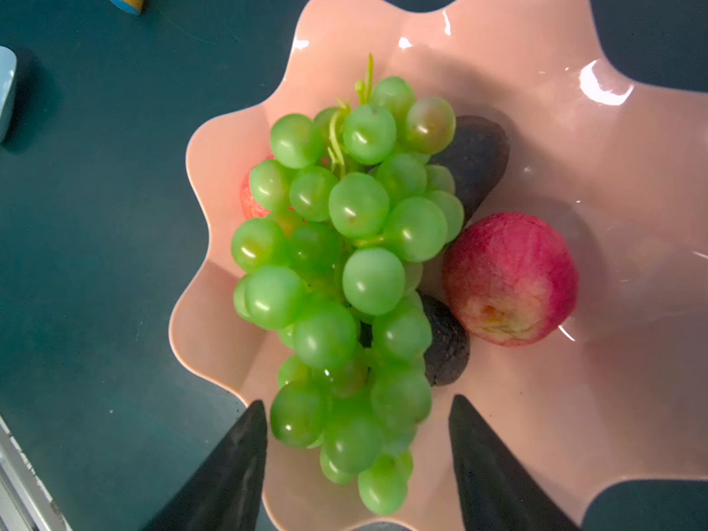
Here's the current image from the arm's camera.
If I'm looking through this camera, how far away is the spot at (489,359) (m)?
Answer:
Depth: 0.174 m.
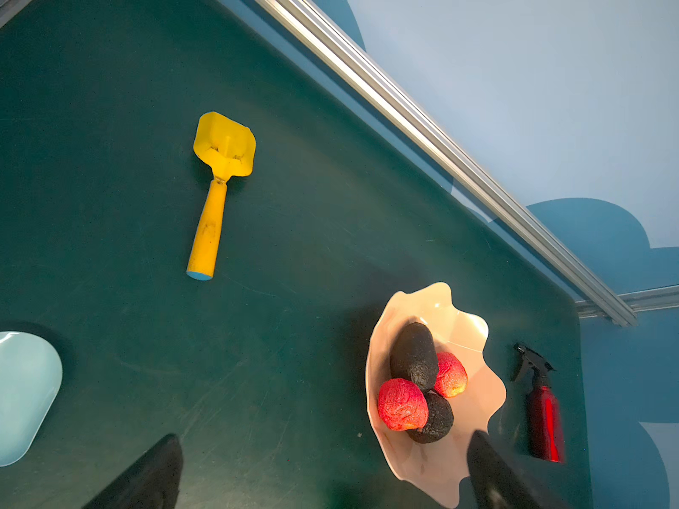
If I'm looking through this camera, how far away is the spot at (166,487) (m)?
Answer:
Depth: 0.078 m.
